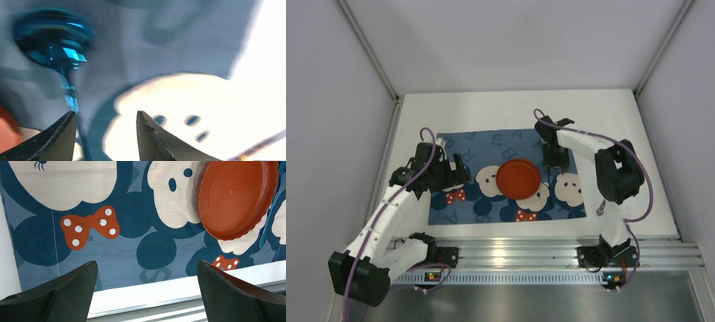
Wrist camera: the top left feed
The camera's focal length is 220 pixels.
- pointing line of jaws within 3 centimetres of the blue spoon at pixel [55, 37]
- No.
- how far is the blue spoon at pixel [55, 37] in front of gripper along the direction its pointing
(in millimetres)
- 20 millimetres.
